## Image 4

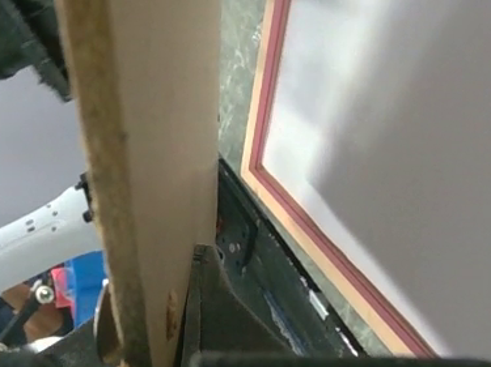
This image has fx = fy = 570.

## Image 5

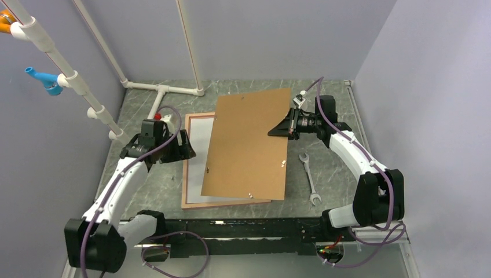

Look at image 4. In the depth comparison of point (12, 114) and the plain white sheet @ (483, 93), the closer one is the plain white sheet @ (483, 93).
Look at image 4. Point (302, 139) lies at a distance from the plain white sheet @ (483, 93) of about 7.5 inches.
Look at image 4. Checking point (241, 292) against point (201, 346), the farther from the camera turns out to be point (241, 292).
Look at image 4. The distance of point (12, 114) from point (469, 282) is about 27.2 inches.
